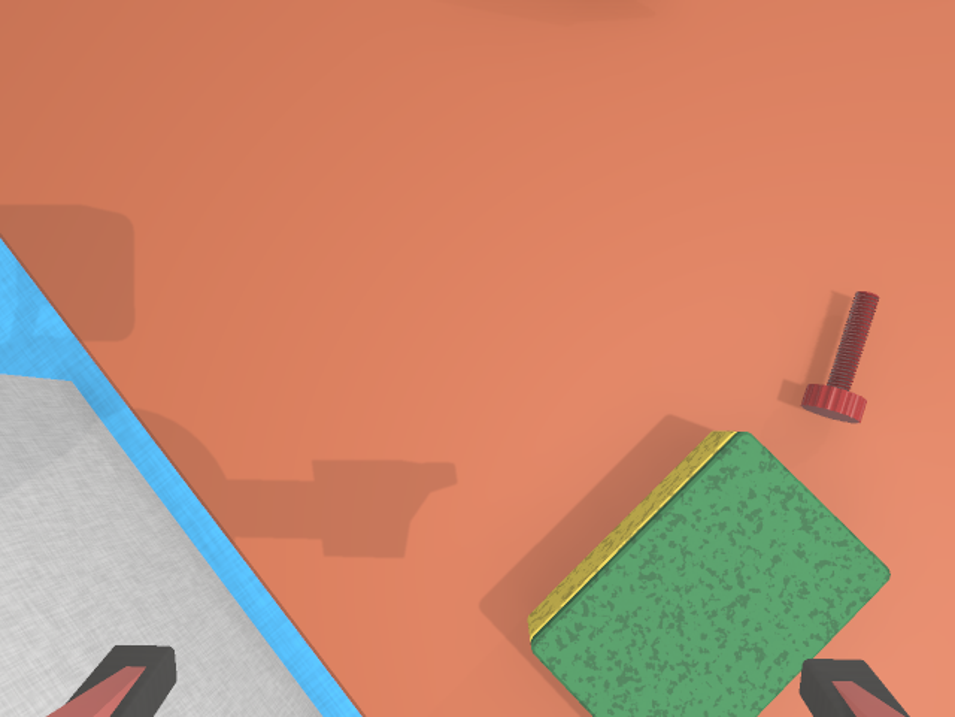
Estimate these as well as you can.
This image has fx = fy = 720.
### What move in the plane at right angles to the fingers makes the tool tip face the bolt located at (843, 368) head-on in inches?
right by 4.8 in, then up by 0.7 in

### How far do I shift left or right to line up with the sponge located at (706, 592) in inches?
right by 2.6 in

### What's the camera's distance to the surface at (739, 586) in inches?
8.6 in

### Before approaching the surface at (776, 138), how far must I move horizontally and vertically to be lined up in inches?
right by 4.2 in, then up by 3.8 in

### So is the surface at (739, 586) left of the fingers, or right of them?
right

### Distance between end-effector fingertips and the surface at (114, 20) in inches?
11.1 in

